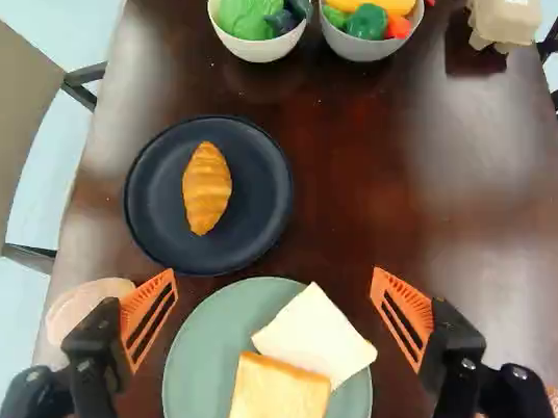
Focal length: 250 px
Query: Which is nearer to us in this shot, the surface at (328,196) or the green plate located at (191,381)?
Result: The green plate located at (191,381), it seems.
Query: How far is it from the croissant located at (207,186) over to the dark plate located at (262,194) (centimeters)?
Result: It comes to 8.4 centimeters.
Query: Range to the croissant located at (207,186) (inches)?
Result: Looks like 13.5 inches.
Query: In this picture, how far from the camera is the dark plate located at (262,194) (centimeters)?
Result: I'd estimate 38.2 centimeters.
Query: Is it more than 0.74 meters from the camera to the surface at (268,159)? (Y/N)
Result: N
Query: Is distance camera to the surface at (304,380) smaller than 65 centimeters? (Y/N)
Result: Y
